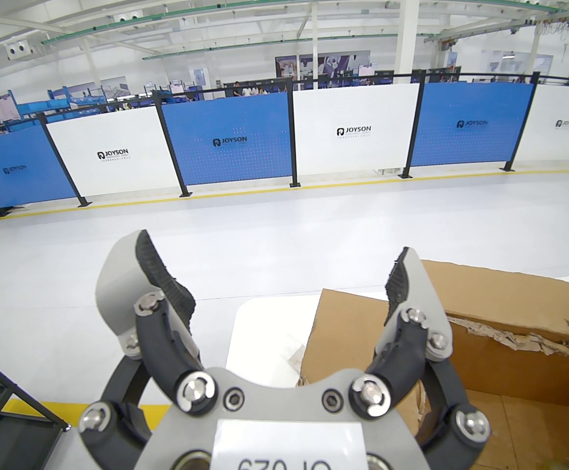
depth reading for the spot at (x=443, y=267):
0.38 metres.
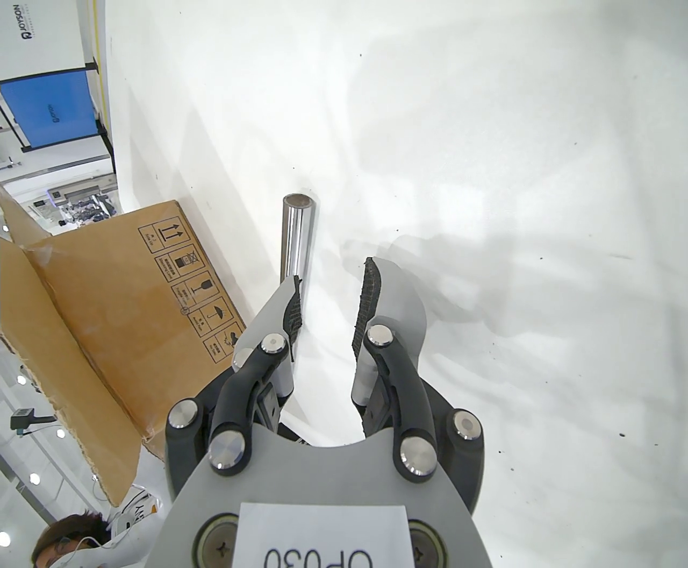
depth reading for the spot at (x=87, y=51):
2.44 metres.
